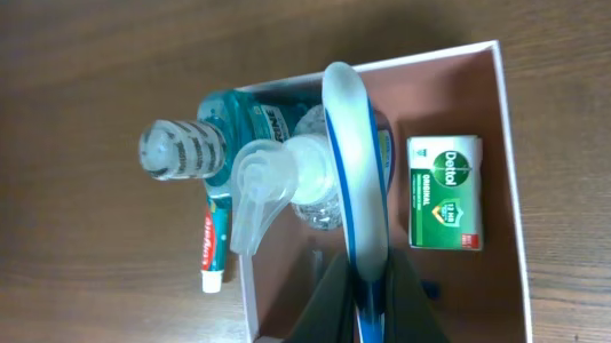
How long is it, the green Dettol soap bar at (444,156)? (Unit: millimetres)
85 millimetres
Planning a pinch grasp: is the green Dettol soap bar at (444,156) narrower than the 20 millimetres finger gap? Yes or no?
No
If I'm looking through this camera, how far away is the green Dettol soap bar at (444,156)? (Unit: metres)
0.284 metres
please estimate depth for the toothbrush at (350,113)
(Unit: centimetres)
7.8 centimetres
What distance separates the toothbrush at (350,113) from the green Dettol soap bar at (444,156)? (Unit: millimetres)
218 millimetres
